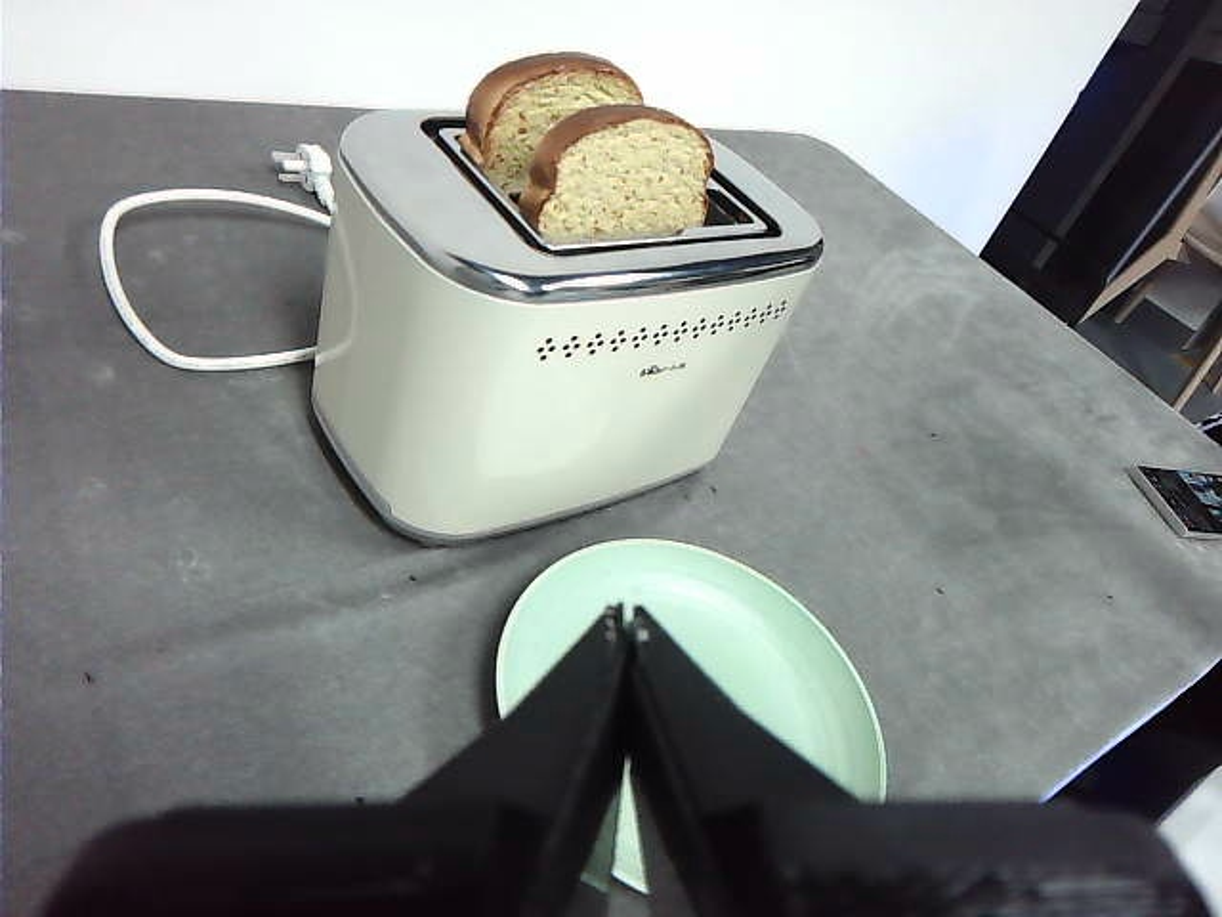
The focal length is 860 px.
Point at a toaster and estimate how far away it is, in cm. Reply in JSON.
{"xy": [510, 381], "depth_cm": 38.5}
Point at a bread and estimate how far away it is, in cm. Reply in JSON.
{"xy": [617, 170], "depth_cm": 40.2}
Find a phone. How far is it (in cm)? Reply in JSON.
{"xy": [1186, 497], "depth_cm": 77.1}
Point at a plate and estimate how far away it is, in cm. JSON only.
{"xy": [722, 610], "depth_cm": 48.1}
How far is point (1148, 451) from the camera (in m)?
0.82
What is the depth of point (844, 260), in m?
0.93
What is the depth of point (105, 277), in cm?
52.1
